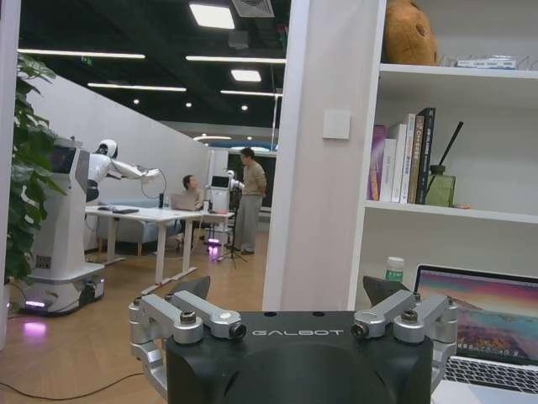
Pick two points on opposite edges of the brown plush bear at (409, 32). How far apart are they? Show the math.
Actual size: about 12.2 cm
Opposite edges: (384, 32), (432, 32)
Apparent size = 432 - 384 = 48 px
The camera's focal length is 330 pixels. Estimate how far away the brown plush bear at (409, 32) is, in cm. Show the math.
Depth = focal length * actual size / apparent size = 330 * 12.2 / 48 = 83.9 cm
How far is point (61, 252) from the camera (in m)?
2.461
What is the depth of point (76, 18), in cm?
562.4
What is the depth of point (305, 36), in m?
1.085
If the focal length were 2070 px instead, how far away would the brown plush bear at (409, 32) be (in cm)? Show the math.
Depth = focal length * actual size / apparent size = 2070 * 12.2 / 48 = 526.1 cm
